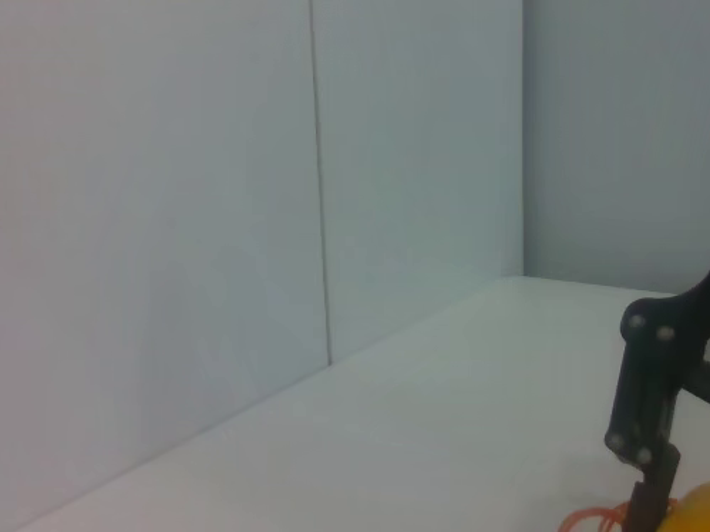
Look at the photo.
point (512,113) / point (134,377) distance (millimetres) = 539
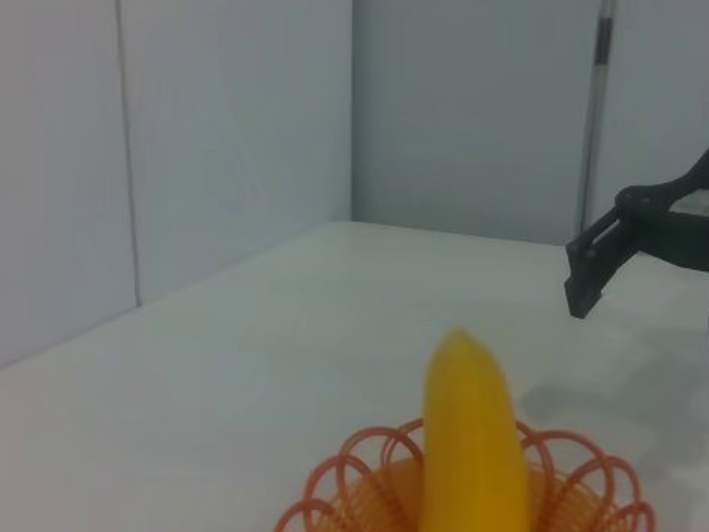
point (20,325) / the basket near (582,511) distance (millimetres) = 377
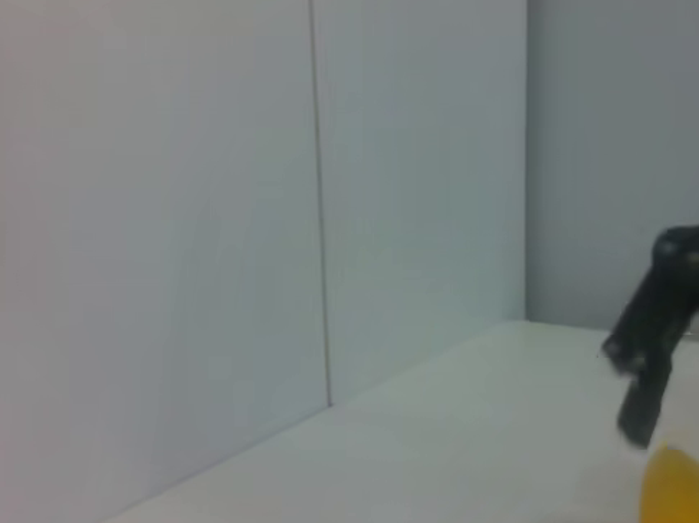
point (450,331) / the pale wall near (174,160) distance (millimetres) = 401
